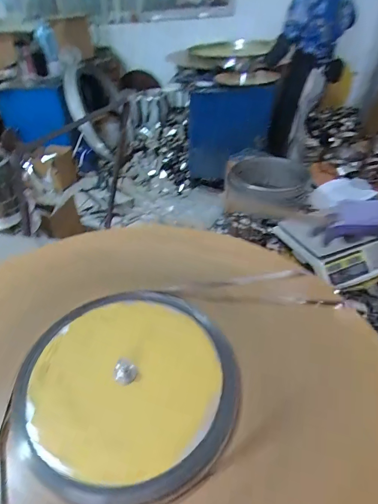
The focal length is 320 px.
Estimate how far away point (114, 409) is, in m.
0.49
